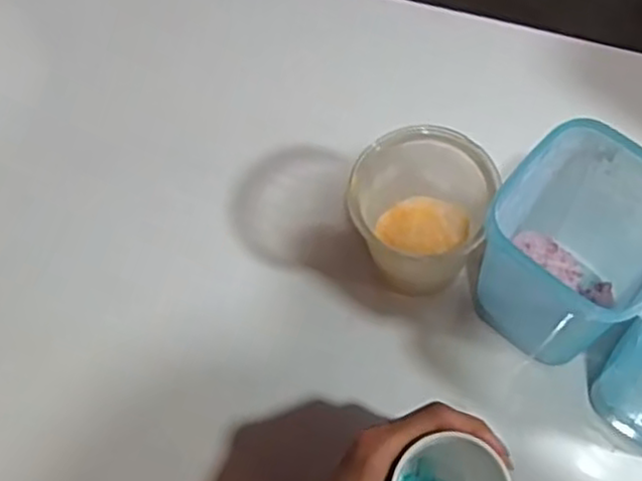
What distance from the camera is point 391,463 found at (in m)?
0.380

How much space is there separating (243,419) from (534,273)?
22.2cm

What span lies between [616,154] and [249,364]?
10.77 inches

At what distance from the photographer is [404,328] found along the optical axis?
1.655ft

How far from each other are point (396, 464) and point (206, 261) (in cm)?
23.2

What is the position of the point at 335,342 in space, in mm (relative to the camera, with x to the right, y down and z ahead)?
(11, 69, 498)

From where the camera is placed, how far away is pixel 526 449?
0.469 meters

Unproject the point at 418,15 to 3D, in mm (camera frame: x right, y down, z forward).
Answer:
(79, -179, 588)

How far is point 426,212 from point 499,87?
0.131 metres

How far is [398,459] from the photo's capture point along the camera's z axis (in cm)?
38.0

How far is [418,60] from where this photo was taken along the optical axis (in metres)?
0.597

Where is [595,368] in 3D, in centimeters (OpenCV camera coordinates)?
(18.3, 8.6, 47.4)

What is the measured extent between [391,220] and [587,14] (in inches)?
63.90

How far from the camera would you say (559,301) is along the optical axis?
39.1 cm

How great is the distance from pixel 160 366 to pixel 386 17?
1.061 ft

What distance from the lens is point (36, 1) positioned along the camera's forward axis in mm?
636

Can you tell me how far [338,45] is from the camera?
0.624 metres

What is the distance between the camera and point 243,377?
0.508 metres
